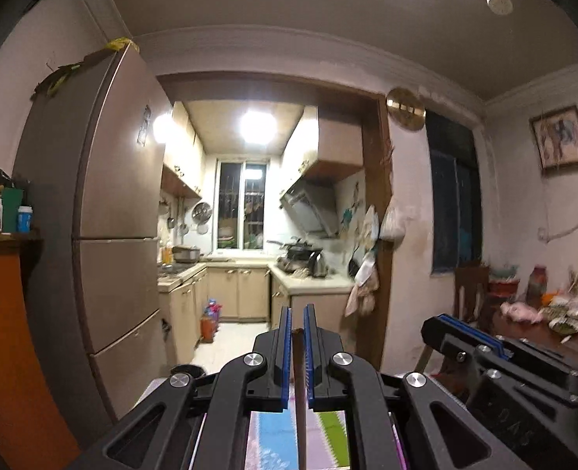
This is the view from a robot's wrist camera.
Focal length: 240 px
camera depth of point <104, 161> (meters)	0.6
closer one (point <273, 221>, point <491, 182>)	point <491, 182>
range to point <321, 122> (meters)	1.6
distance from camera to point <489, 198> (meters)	1.7
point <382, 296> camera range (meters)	1.4
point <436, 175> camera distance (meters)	1.6
